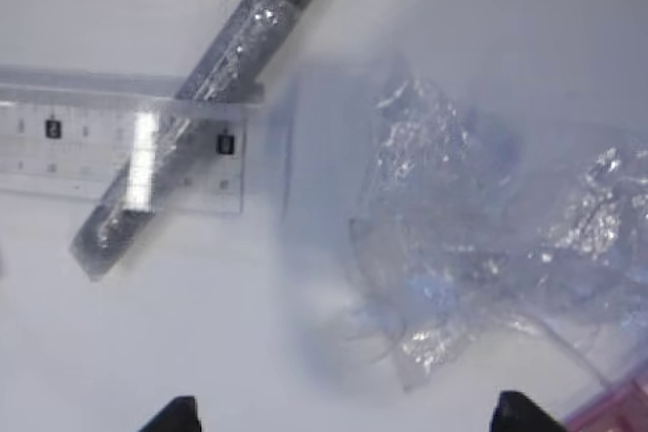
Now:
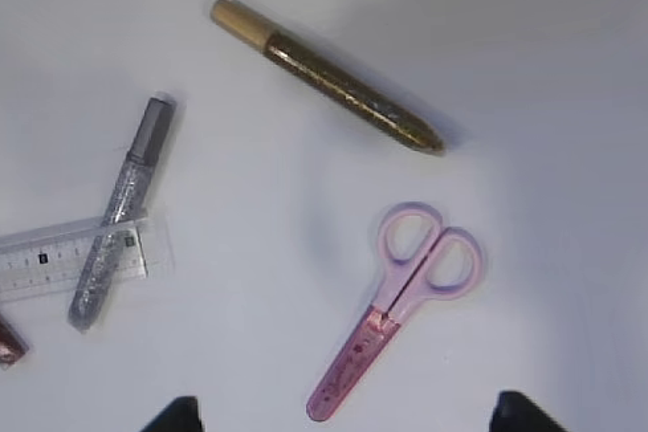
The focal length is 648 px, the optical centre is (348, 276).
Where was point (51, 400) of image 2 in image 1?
[13, 364]
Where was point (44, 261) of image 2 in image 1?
[54, 135]
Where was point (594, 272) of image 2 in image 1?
out of view
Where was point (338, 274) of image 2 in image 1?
[588, 310]
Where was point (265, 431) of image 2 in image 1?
out of view
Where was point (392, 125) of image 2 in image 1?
out of view
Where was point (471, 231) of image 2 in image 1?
out of view
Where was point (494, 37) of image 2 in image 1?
out of view
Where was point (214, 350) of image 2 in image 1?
[313, 368]
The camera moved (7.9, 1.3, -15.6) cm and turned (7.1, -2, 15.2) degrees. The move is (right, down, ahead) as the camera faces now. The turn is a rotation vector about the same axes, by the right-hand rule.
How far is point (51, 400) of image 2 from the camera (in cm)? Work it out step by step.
Match in image 1: (13, 364)
Lens distortion: small
Corrected for the turn = (13, 364) rotated by (-7.1, 2, -15.2) degrees = (76, 529)
Disparity in y = 529 - 400 = 129 px
Pixels from centre = 529 - 276 = 253 px
Depth = (focal length × move down - pixels from centre × move ahead) / disparity = (648 × 1.3 - 253 × (-15.6)) / 129 = (842.4 - (-3946.8)) / 129 = 4789.2 / 129 = 37.1 cm
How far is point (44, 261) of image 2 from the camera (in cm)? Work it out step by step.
Match in image 1: (54, 135)
Lens distortion: small
Corrected for the turn = (54, 135) rotated by (-7.1, 2, -15.2) degrees = (68, 294)
Disparity in y = 294 - 261 = 33 px
Pixels from centre = 294 - 276 = 18 px
Depth = (focal length × move down - pixels from centre × move ahead) / disparity = (648 × 1.3 - 18 × (-15.6)) / 33 = (842.4 - (-280.8)) / 33 = 1123.2 / 33 = 34.0 cm
